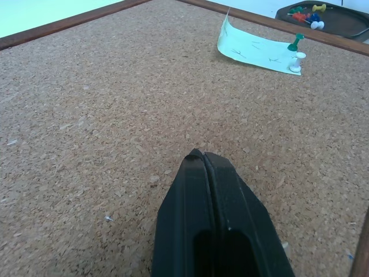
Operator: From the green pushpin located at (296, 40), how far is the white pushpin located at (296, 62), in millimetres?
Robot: 27 mm.
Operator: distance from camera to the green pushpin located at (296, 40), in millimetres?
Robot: 183 mm.
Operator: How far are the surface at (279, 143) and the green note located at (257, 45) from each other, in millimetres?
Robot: 113 mm.
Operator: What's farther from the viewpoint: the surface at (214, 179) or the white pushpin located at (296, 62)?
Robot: The white pushpin located at (296, 62).
